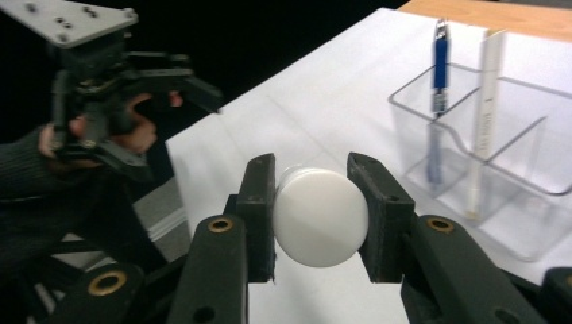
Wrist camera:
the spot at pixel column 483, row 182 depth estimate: 20.0 centimetres.
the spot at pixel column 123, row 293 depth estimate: 5.4 centimetres.
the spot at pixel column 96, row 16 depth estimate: 22.1 centimetres.
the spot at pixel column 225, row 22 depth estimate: 97.0 centimetres.
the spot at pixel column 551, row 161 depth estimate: 22.2 centimetres.
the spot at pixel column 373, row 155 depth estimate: 34.1 centimetres.
